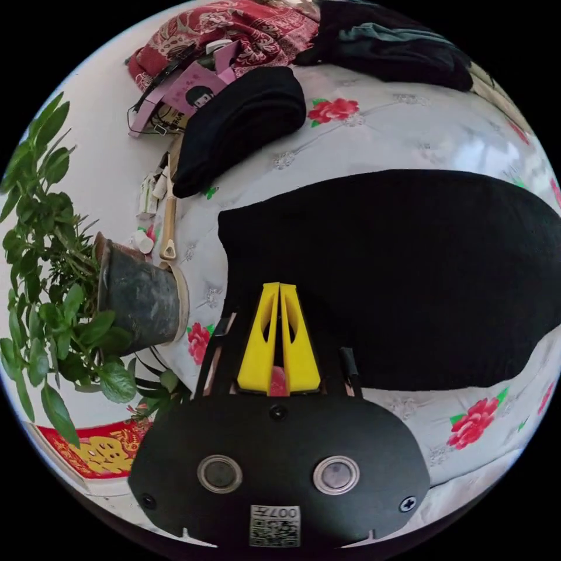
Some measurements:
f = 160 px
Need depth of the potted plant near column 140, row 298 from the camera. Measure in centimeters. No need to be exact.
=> Depth: 20 centimeters.
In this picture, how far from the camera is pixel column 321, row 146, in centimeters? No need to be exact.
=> Looks like 17 centimeters.
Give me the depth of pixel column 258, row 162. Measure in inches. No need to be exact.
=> 9 inches or so.
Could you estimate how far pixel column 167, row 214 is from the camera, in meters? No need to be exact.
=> Roughly 0.32 meters.
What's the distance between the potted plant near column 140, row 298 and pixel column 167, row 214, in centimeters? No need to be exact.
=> Best guess: 24 centimeters.
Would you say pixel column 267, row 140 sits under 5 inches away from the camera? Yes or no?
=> No
